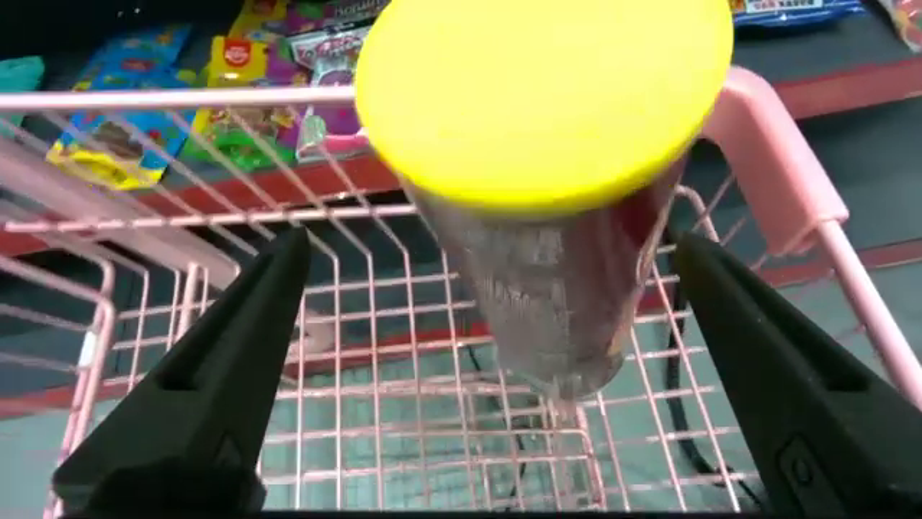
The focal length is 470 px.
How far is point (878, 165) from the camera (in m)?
0.854
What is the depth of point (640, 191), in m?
0.076
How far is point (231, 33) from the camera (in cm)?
52.2
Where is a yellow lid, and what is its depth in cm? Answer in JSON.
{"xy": [536, 100], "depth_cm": 7.8}
